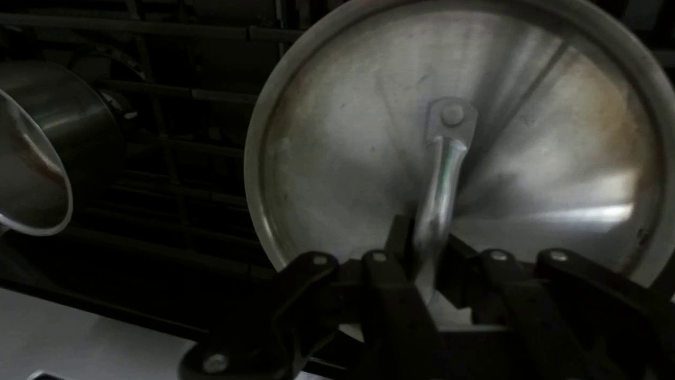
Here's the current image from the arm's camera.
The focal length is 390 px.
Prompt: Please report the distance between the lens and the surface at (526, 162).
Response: about 16.5 cm

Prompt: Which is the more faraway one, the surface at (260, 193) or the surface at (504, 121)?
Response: the surface at (260, 193)

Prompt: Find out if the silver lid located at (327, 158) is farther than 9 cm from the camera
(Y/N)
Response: Y

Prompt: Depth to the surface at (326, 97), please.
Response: about 17.8 cm

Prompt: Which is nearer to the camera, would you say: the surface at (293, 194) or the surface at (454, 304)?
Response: the surface at (454, 304)

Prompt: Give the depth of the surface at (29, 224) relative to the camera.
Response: about 38.3 cm

